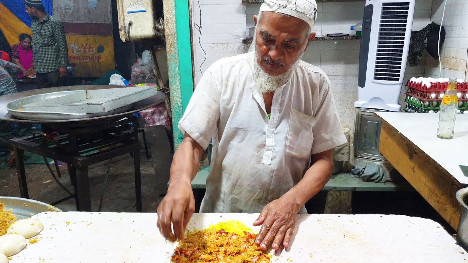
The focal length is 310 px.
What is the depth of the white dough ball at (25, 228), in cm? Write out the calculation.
Endpoints: (11, 224), (41, 231)
True size ≈ 13.6 cm
Size in the image = sqrt((41 - 11)^2 + (231 - 224)^2) = 31 px
Depth = focal length * true size / size in the image = 310 * 13.6 / 31 = 136.0 cm
